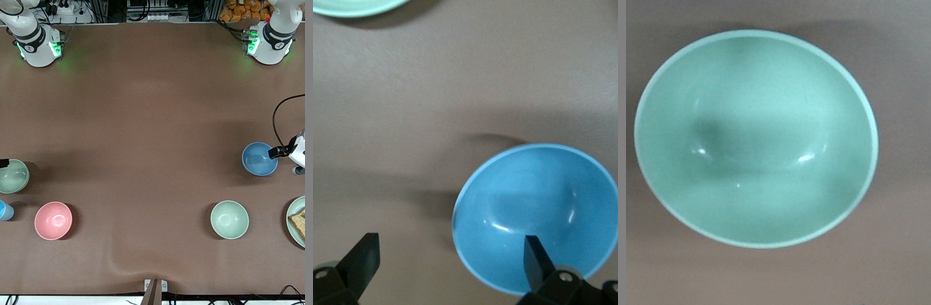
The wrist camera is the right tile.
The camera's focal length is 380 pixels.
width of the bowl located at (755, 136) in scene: 14 centimeters.
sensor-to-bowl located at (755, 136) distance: 26 centimeters.
